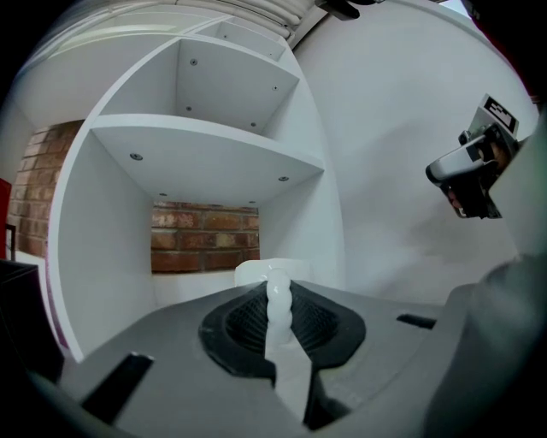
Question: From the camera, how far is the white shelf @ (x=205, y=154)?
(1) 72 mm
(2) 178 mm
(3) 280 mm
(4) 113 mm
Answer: (4)

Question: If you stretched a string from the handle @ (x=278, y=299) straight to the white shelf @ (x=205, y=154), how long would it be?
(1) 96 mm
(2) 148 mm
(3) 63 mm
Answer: (2)

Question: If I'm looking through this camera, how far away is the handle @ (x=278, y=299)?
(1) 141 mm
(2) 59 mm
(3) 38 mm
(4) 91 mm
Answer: (4)

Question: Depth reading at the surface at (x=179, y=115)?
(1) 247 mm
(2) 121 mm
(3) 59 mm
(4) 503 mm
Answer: (1)

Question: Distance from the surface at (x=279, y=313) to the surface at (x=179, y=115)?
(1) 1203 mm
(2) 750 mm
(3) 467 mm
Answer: (3)

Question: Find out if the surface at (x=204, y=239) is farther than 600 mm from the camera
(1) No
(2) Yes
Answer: (1)

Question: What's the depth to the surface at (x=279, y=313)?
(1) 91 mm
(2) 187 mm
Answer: (1)

